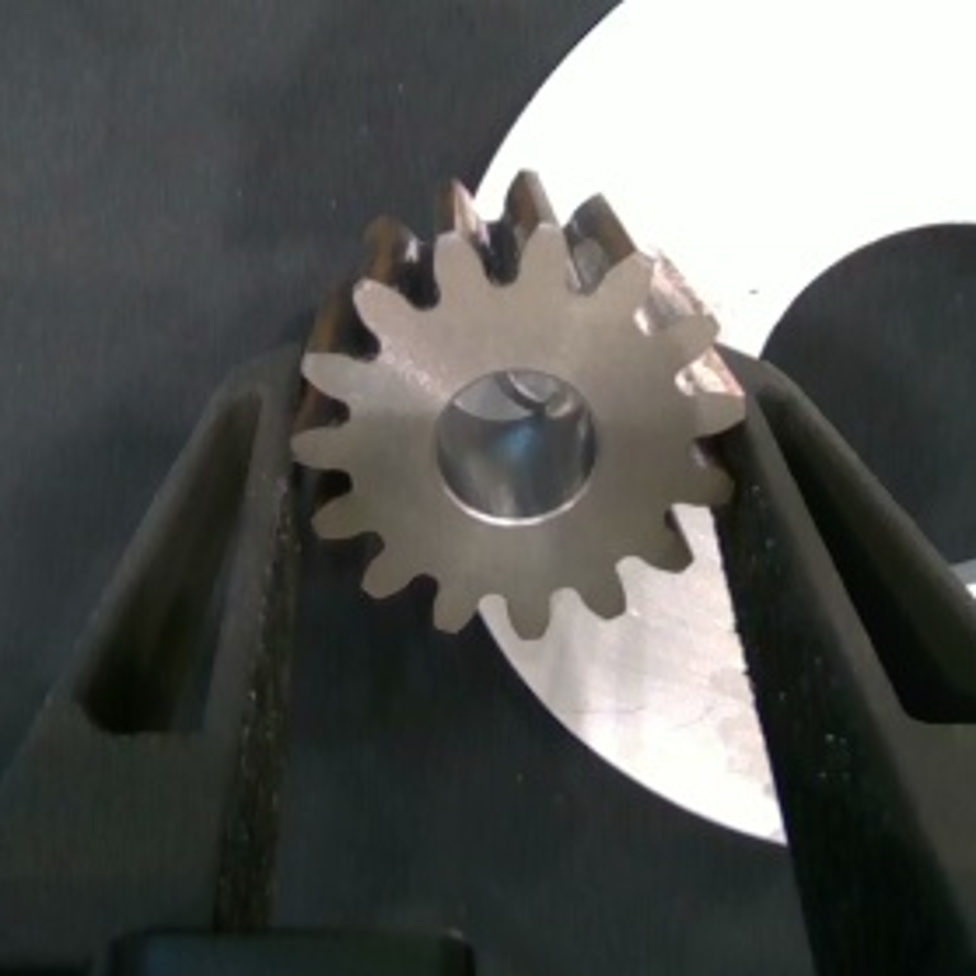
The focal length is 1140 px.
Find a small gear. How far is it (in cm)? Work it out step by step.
Position in the image: (512, 362)
Edge pixels: (329, 307), (674, 506)
Size in pixels = √((674 − 329)² + (506 − 307)²) = 398 px
Real size ≈ 3.7 cm
Depth = focal length × real size ÷ size in pixels = 1140 × 3.7 ÷ 398 = 10.6 cm
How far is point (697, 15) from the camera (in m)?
0.14
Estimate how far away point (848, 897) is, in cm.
8.1
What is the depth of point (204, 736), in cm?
7.5
